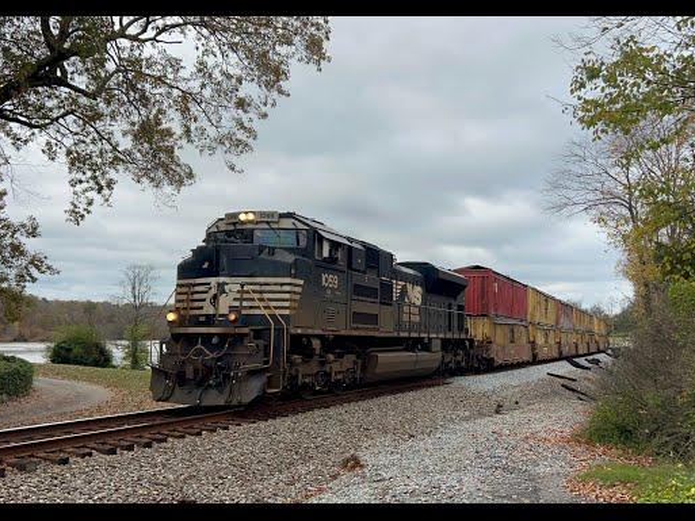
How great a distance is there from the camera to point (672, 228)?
11.1m

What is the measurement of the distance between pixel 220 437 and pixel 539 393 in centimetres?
1198

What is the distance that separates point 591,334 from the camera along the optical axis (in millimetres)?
47523

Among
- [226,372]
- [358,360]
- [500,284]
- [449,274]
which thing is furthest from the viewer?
[500,284]

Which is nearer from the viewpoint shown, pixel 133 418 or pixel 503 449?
pixel 503 449

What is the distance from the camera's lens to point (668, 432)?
991cm

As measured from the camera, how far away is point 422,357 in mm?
19547

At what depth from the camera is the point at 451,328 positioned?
23.1 metres

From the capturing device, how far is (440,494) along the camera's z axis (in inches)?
275

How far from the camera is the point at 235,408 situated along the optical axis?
13.6m

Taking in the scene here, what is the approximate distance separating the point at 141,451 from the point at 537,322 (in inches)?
1032

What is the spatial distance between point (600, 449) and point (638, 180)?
4.24 metres

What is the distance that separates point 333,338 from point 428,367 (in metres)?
5.98

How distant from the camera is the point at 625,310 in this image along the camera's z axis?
23596mm

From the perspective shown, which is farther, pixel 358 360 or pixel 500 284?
pixel 500 284

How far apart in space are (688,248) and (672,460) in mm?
3014

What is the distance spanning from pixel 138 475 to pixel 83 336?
27780 mm

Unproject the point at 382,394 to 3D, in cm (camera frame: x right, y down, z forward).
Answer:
(88, 335, 1661)

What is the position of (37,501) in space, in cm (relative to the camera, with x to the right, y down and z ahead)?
(-294, 229, 646)

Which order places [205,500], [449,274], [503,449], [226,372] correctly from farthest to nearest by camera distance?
[449,274]
[226,372]
[503,449]
[205,500]

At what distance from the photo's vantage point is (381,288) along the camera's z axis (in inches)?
674

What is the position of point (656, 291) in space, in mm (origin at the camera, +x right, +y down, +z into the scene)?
(6767, 684, 14283)

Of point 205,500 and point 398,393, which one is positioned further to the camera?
point 398,393
